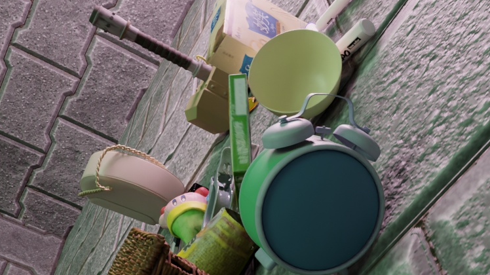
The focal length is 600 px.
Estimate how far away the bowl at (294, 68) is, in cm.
77.6
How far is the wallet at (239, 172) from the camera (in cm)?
92.8
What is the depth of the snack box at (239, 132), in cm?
80.6
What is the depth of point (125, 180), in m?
1.218
